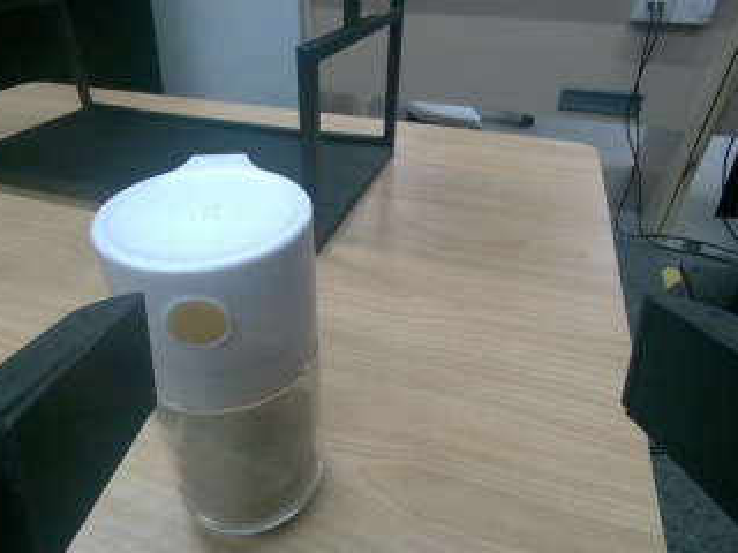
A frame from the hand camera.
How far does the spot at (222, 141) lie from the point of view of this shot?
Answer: 58.0 centimeters
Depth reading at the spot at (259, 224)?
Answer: 13.0 centimeters
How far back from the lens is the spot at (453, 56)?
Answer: 159.5 centimeters
